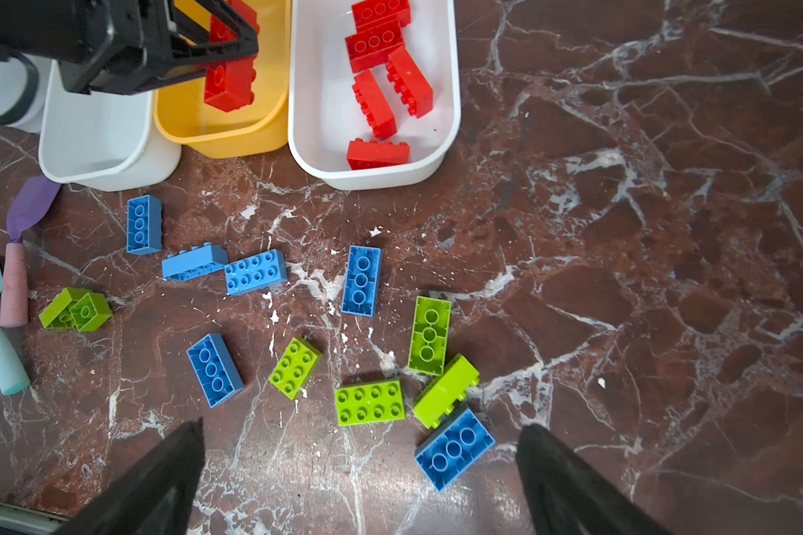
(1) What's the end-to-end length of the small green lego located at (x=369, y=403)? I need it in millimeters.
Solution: 63 millimeters
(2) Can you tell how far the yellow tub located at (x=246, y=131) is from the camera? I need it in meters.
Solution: 0.329 meters
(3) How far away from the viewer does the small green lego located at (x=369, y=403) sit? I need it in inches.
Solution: 11.8 inches
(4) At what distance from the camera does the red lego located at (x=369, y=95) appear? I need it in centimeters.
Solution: 34.2 centimeters
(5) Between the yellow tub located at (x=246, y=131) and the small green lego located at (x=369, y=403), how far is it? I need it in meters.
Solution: 0.280 meters
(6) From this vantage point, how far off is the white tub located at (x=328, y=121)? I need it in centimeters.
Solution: 38.0 centimeters
